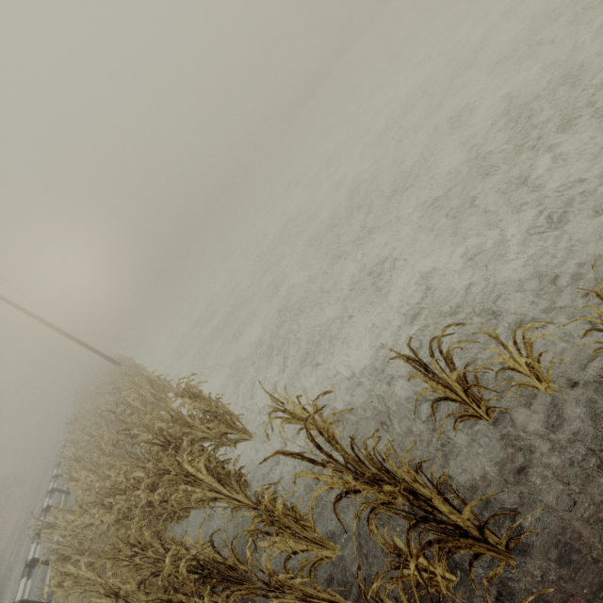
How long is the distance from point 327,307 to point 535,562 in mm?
5621

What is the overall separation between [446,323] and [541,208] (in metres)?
2.26

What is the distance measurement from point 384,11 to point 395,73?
34062mm

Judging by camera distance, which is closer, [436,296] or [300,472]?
[300,472]

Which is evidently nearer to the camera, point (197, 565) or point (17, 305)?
point (197, 565)

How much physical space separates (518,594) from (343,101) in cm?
3092

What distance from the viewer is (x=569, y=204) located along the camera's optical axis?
428 centimetres

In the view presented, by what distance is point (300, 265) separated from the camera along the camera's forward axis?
35.0 feet

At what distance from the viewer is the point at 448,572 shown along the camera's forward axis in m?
2.79

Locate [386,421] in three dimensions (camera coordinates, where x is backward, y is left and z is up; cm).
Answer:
(-441, -125, -176)

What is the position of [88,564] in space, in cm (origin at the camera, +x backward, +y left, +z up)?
(-683, 483, -596)

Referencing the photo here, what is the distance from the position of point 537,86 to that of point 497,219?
3.85 meters

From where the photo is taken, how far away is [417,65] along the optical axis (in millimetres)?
14617

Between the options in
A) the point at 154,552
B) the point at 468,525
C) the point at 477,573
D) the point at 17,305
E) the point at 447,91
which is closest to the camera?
the point at 468,525

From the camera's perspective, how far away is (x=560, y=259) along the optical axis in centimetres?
392

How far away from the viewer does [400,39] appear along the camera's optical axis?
2295cm

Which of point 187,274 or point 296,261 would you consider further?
point 187,274

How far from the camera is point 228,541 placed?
5367 millimetres

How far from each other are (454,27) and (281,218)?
11.7 m

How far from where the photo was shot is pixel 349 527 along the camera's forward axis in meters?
3.89

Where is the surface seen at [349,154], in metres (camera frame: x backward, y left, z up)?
(-14.37, -2.27, 6.98)

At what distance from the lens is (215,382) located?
404 inches

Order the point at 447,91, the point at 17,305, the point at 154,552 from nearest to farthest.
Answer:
the point at 154,552 < the point at 447,91 < the point at 17,305
